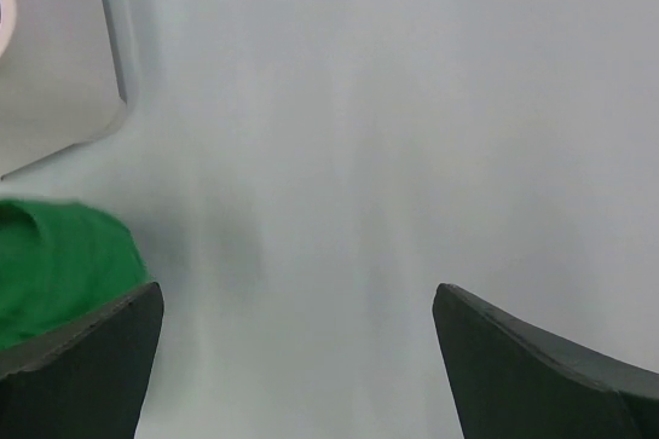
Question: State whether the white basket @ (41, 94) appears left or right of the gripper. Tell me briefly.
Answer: Hmm, left.

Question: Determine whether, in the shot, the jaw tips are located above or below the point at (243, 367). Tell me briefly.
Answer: The jaw tips appear above the point at (243, 367) in the shot.

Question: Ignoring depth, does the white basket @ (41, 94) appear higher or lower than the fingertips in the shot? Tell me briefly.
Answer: In the shot, the white basket @ (41, 94) appears higher than the fingertips.

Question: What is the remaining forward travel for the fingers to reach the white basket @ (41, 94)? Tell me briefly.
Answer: Roughly 240 millimeters ahead of the tips.

